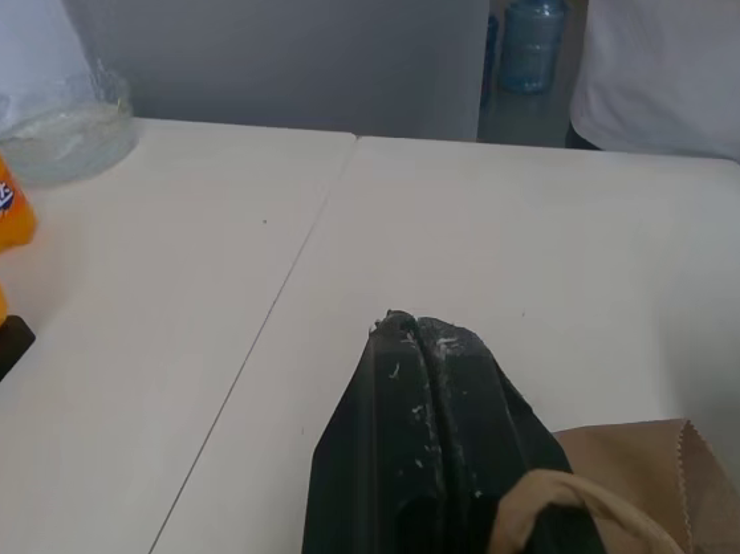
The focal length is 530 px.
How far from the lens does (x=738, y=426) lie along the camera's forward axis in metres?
0.31

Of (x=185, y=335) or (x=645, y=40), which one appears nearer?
(x=185, y=335)

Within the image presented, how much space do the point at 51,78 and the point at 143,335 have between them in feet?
1.53

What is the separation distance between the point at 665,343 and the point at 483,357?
33.6 centimetres

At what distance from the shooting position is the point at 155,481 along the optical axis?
0.30 metres

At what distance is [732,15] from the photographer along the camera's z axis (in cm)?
45.1

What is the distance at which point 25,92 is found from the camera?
62.8cm

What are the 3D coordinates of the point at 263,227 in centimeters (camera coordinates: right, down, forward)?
(-9.8, -4.6, 48.3)

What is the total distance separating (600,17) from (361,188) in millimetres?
306

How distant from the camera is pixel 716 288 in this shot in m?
0.39

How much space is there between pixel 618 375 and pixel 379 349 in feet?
1.02

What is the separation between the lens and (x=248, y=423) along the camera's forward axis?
0.33 metres

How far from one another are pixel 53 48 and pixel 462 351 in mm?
777

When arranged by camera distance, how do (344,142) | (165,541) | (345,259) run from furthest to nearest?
(344,142) > (345,259) > (165,541)

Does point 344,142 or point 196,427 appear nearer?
point 196,427

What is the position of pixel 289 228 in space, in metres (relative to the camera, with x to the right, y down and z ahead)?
(-0.073, -0.044, 0.478)

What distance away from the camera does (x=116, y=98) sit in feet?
2.08

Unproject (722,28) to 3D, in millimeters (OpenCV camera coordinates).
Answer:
(313, -222, 460)

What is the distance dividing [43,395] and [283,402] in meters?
0.17

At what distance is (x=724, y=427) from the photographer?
305mm

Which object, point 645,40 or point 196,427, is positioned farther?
point 645,40

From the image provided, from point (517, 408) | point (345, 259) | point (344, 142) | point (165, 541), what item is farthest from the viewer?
point (344, 142)

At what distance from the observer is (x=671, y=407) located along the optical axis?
0.32m
